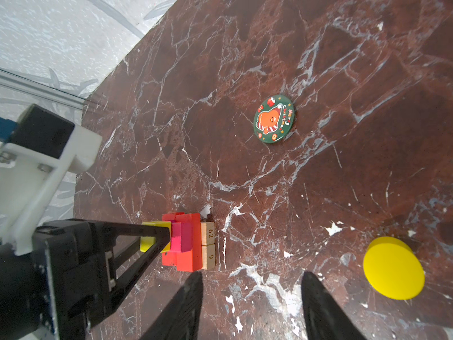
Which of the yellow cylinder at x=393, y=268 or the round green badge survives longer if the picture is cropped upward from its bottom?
the round green badge
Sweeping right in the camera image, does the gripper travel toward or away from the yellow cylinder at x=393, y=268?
toward
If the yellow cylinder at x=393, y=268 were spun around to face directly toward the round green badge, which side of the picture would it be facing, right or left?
left
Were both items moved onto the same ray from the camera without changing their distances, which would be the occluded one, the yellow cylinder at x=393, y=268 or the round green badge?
the round green badge
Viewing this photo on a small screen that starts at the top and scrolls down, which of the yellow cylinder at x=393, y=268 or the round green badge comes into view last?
the yellow cylinder
